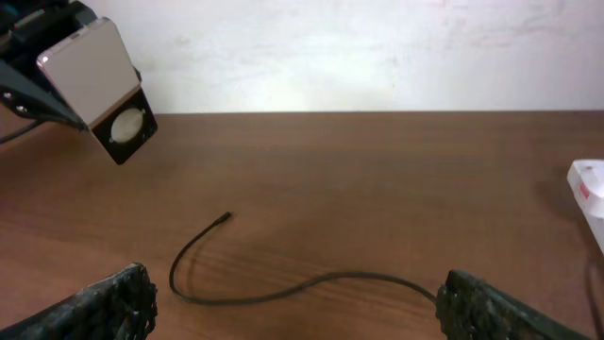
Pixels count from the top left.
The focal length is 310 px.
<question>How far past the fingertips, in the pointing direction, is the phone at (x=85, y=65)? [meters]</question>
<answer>0.20 meters.</answer>
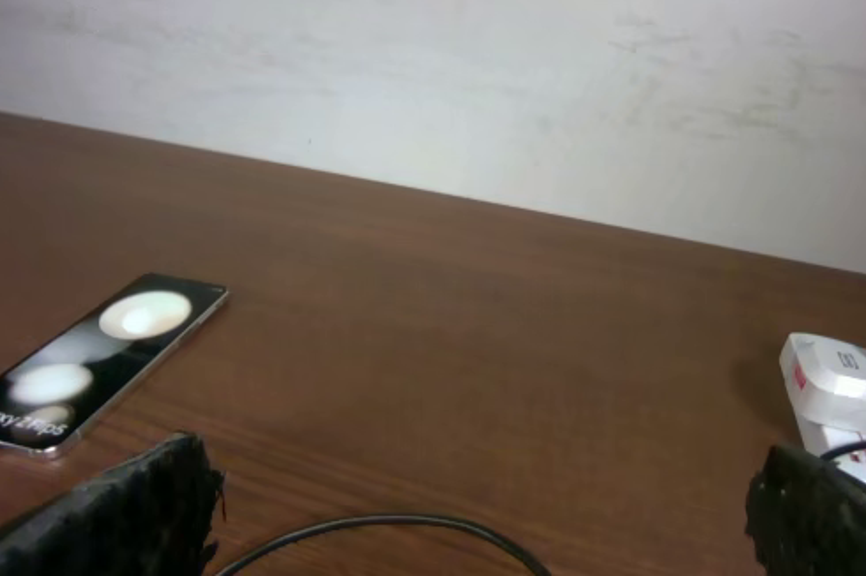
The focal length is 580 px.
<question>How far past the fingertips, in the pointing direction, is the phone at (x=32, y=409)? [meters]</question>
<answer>0.17 meters.</answer>
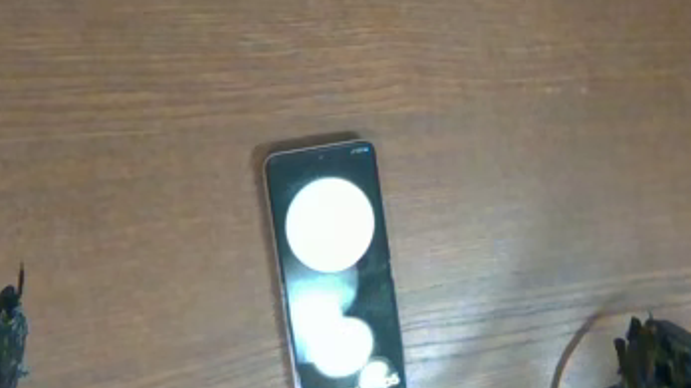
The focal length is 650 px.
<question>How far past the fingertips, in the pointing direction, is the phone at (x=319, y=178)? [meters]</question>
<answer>0.26 meters.</answer>
